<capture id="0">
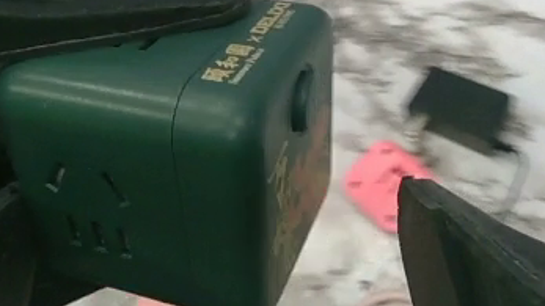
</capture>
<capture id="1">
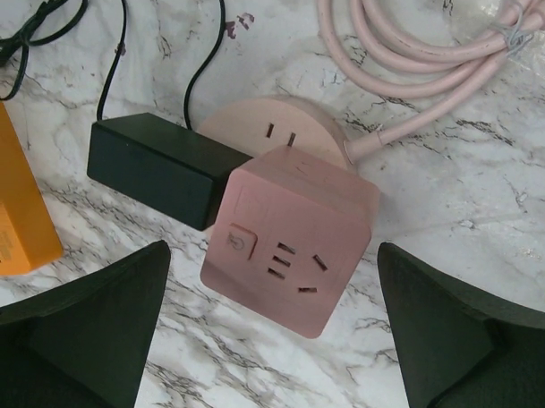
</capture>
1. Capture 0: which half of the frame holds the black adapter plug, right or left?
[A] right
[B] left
[A] right
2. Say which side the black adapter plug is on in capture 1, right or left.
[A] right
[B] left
[B] left
